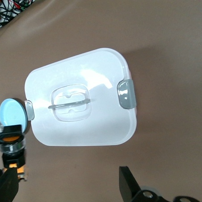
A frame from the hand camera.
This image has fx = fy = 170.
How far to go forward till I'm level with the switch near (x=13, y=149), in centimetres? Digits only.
16.9
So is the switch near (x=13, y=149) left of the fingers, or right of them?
left
